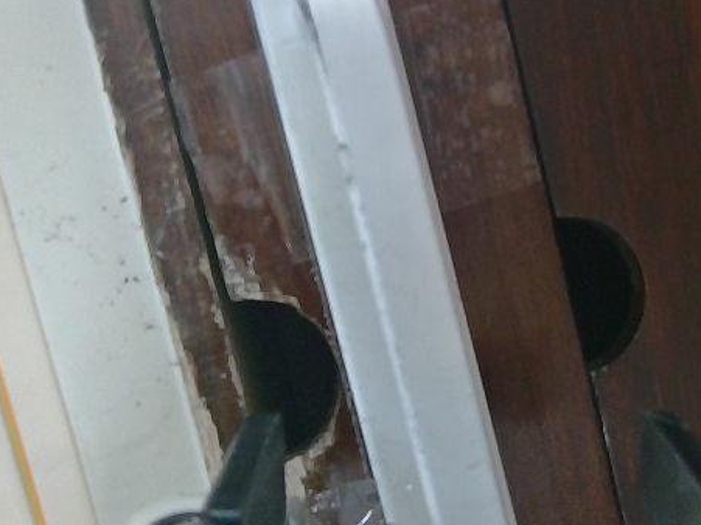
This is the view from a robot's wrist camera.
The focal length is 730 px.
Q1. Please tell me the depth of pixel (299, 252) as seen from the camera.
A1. 0.165 m.

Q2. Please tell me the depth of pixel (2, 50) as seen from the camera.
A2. 0.164 m.

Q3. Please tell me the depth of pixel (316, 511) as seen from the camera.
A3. 0.169 m.

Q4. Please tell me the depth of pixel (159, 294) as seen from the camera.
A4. 0.170 m.

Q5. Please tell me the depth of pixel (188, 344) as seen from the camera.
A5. 0.164 m.

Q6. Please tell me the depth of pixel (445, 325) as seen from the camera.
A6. 0.134 m.

